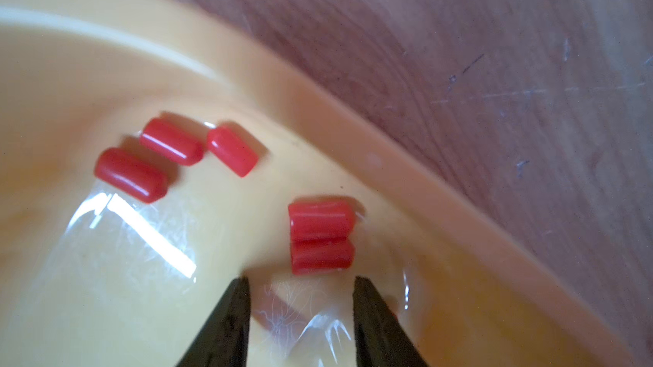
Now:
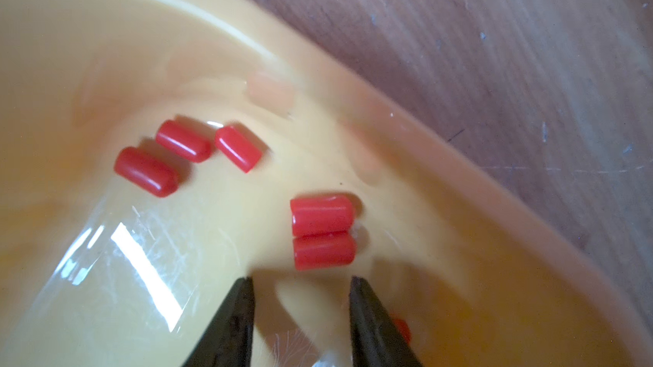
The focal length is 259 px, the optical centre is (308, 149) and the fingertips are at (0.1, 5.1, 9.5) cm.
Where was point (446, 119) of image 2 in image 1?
[464, 43]
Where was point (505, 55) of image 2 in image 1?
out of view
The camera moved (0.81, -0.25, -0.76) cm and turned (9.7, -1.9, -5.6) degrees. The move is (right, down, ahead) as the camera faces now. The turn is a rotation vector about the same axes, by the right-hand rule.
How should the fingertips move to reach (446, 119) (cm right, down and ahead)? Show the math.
In image 1: (464, 43)
Lens distortion: small
With the camera's turn undone = (464, 43) rotated by (-9.7, 1.9, 5.6) degrees = (475, 105)
Parallax in x = 475 − 446 = 29 px
Pixels from centre = 475 − 308 = 167 px
Depth = (focal length × move right − pixels from centre × move ahead) ÷ parallax = (259 × 0.81 − 167 × (-0.76)) ÷ 29 = (209.79 − (-126.92)) ÷ 29 = 336.71 ÷ 29 = 11.6 cm
Right of the camera = (x − centre x) × depth ÷ focal length = (446 − 308) × 11.6 ÷ 259 = 6.2 cm
Down from the camera = (y − centre y) × depth ÷ focal length = (119 − 149) × 11.6 ÷ 259 = -1.3 cm
Offset = (right, down, depth) − fingertips = (6.2, -1.3, 11.6) − (0.1, 5.1, 9.5) = (6.1, -6.4, 2.1) cm
Is that point where the fingertips would close? no
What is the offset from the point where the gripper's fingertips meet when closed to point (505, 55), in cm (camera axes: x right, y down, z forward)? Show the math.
In image 1: out of view, so can't triangulate
Depth ≈ 11.6 cm
Right of the camera ≈ 8.8 cm
Down from the camera ≈ -4.0 cm
Offset = (right, down, depth) − fingertips = (8.8, -4.0, 11.6) − (0.1, 5.1, 9.5) = (8.7, -9.1, 2.1) cm
Is that point where the fingertips would close? no
